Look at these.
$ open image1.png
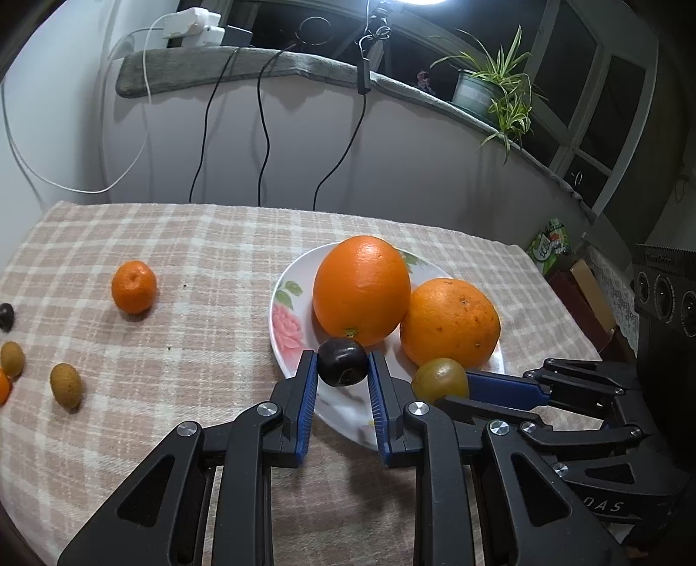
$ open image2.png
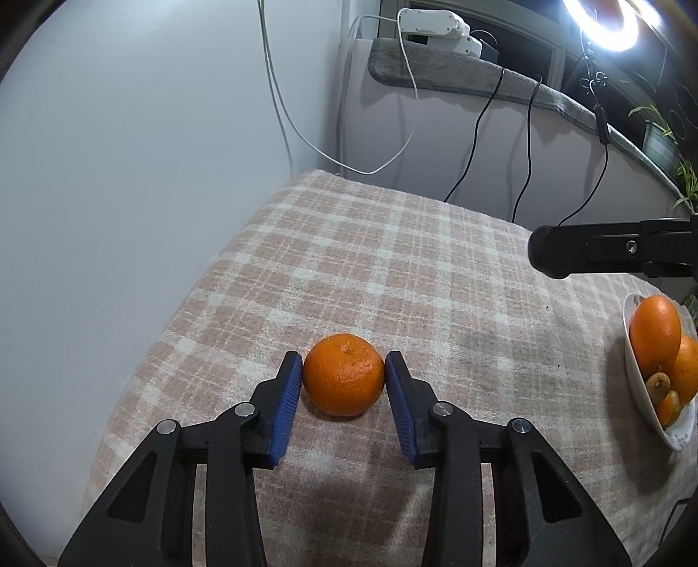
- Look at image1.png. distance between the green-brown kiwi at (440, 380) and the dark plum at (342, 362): 0.06 m
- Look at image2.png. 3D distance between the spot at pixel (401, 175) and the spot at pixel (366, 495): 0.46 m
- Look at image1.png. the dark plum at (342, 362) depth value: 0.11 m
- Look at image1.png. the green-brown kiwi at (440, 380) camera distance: 0.13 m
